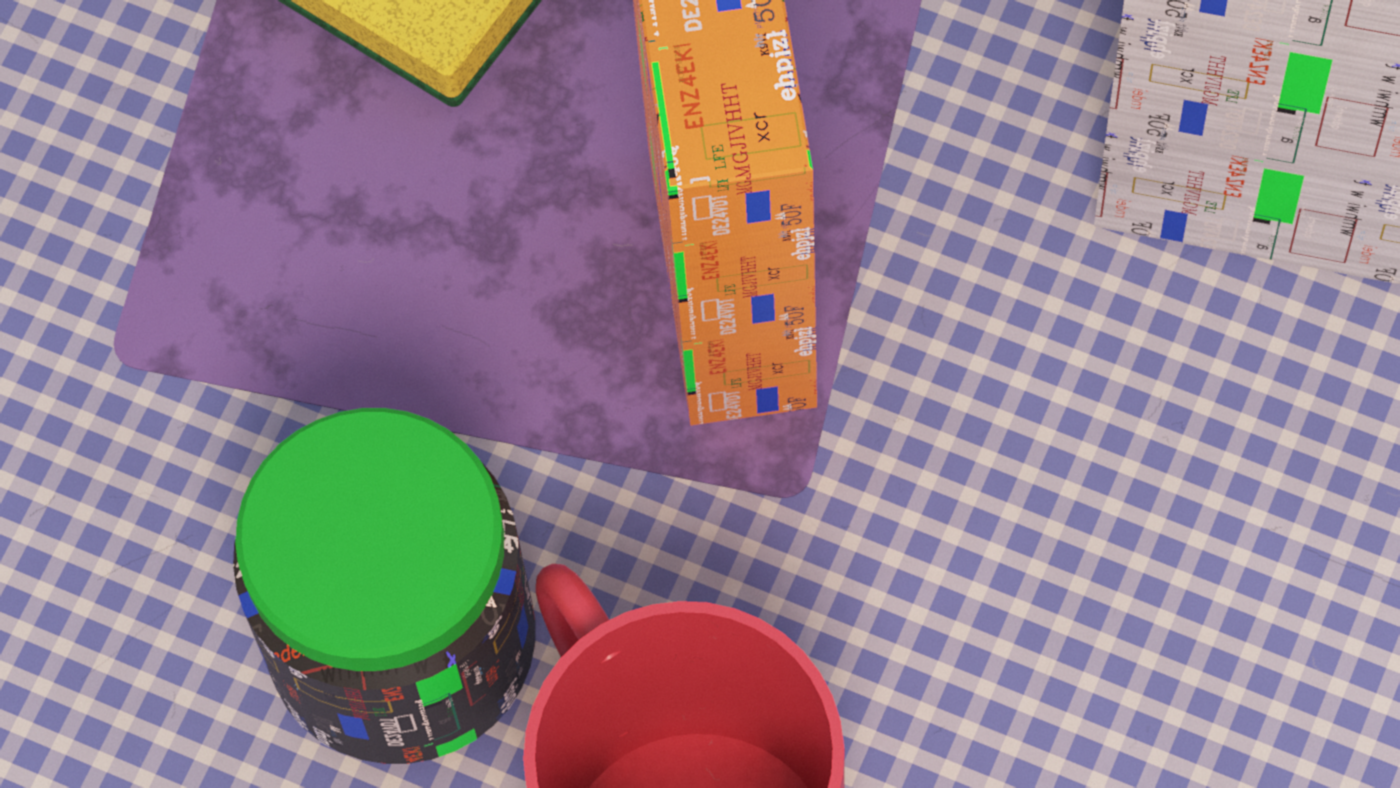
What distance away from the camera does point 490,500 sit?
112.2 cm

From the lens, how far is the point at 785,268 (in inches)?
44.57

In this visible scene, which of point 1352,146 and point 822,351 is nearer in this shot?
point 1352,146

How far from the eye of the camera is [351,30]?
1.270 m

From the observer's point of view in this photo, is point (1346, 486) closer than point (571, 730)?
No

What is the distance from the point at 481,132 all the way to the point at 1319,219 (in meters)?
0.260

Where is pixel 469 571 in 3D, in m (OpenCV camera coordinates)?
(-0.063, 0.048, 1.115)

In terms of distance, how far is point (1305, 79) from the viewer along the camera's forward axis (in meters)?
1.132

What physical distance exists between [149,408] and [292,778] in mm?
127

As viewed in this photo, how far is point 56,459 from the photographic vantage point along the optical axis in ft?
4.050

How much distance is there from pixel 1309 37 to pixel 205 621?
0.368 meters

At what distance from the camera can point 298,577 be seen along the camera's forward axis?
111.6 centimetres

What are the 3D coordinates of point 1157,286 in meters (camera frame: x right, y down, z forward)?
(0.139, -0.033, 1.244)

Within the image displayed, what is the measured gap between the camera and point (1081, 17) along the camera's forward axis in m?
1.279

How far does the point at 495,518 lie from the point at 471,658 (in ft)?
0.136

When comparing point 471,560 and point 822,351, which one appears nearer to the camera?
point 471,560

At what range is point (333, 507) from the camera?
112.3 centimetres
